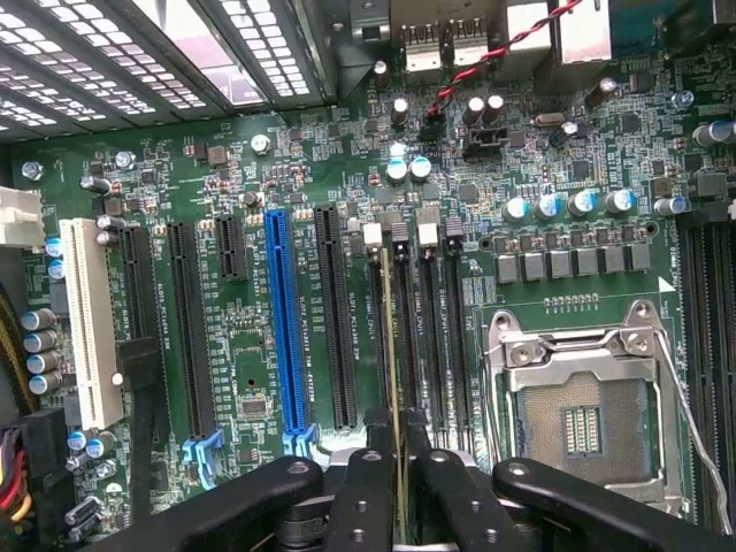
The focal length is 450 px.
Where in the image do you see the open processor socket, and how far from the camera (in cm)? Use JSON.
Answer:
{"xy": [581, 420], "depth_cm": 18.3}

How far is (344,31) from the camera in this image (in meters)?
0.163

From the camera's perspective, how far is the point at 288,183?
189mm

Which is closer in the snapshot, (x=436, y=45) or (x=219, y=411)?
(x=436, y=45)

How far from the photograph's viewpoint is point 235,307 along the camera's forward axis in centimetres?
19.2

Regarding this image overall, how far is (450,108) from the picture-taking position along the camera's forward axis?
18.5 centimetres

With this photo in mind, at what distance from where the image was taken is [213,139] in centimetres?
19.0

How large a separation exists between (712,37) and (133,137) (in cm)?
23.0

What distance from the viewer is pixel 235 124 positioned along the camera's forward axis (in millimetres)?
189

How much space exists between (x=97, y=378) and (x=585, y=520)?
0.180m

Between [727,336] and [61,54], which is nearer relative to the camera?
[61,54]

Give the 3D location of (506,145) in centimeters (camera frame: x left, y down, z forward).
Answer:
(-5.7, -5.6, 18.4)

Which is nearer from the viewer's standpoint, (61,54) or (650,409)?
(61,54)

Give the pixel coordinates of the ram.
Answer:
(393, 380)

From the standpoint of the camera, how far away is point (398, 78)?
0.185 meters

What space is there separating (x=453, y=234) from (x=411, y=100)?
0.201ft

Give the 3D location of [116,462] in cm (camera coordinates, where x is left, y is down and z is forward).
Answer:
(11.0, 8.0, 19.8)

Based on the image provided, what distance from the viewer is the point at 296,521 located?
0.298 ft

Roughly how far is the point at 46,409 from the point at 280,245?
0.412ft

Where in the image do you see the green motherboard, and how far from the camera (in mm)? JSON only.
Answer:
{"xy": [346, 151], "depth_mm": 187}
